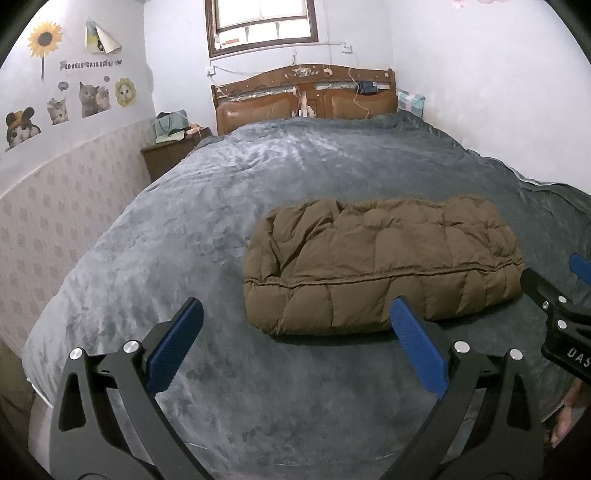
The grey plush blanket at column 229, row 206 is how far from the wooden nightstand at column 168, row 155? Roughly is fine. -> about 161cm
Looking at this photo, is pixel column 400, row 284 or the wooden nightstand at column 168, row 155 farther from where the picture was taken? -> the wooden nightstand at column 168, row 155
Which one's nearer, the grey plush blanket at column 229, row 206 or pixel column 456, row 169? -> the grey plush blanket at column 229, row 206
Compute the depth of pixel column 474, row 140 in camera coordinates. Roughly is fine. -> about 93cm
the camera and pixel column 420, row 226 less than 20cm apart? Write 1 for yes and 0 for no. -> 0
